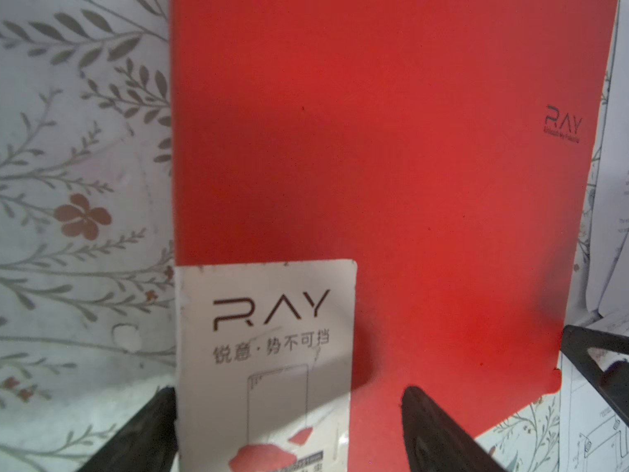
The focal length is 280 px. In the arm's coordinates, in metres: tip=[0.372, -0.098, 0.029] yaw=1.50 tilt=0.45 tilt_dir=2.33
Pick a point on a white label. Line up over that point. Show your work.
White label: at (264, 317)
Going straight down, the gripper lands at: (289, 399)
Offset right in the picture: about -0.008 m
Offset up in the picture: about 0.030 m
Picture right, in the arm's axes = (cos(yaw), sin(yaw)) = (cos(1.50), sin(1.50)) = (0.071, 0.997)
Picture up, in the arm's axes = (-sin(yaw), cos(yaw)) = (-0.997, 0.071)
Move = offset right * picture right + offset up * picture up = -0.008 * (0.071, 0.997) + 0.030 * (-0.997, 0.071) = (-0.030, -0.006) m
New position = tip + move = (0.372, -0.098) + (-0.030, -0.006) = (0.342, -0.104) m
Distance to move = sqrt((-0.030)^2 + (-0.006)^2) = 0.031 m
Lined up before the move (within 0.02 m)? 0.031 >= 0.02, so no
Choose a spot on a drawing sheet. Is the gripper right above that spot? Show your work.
Drawing sheet: at (607, 463)
Going straight down, the gripper lands at: (289, 399)
Offset right in the picture: about 0.302 m
Offset up in the picture: about -0.148 m
Picture right, in the arm's axes = (cos(yaw), sin(yaw)) = (cos(1.50), sin(1.50)) = (0.071, 0.997)
Picture up, in the arm's axes = (-sin(yaw), cos(yaw)) = (-0.997, 0.071)
Move = offset right * picture right + offset up * picture up = 0.302 * (0.071, 0.997) + (-0.148) * (-0.997, 0.071) = (0.169, 0.291) m
New position = tip + move = (0.372, -0.098) + (0.169, 0.291) = (0.541, 0.193) m
Distance to move = sqrt(0.169^2 + 0.291^2) = 0.337 m
Lined up (within 0.02 m)? 0.337 >= 0.02, so no
